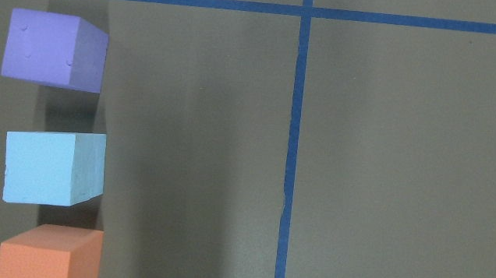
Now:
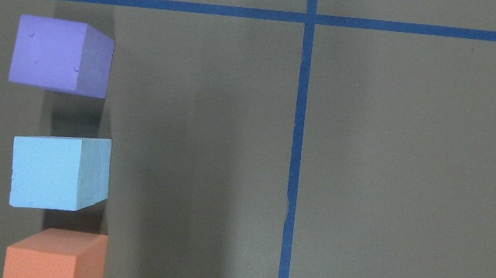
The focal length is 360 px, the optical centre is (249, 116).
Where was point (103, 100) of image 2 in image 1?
[97, 95]
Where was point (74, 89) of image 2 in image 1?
[67, 83]
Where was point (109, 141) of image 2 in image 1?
[104, 136]
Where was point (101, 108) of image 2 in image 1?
[96, 103]
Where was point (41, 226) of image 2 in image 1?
[36, 222]
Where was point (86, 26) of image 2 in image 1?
[79, 19]
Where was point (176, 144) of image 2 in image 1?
[171, 139]
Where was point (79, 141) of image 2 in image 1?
[73, 136]
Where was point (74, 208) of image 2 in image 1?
[68, 203]
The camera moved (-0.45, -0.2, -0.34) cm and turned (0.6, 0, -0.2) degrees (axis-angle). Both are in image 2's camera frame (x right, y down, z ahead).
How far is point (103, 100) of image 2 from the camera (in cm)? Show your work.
In image 1: (97, 95)
Lens distortion: small
With the camera's turn undone = (97, 95) rotated by (-0.6, 0, 0.2) degrees = (97, 98)
Disparity in x = 97 − 103 = -6 px, too small to triangulate
Depth by eye ≈ 37.0 cm
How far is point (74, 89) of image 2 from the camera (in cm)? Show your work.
In image 1: (67, 83)
Lens distortion: small
With the camera's turn undone = (67, 83) rotated by (-0.6, 0, 0.2) degrees = (67, 86)
Disparity in x = 67 − 74 = -7 px, too small to triangulate
Depth by eye ≈ 31.0 cm
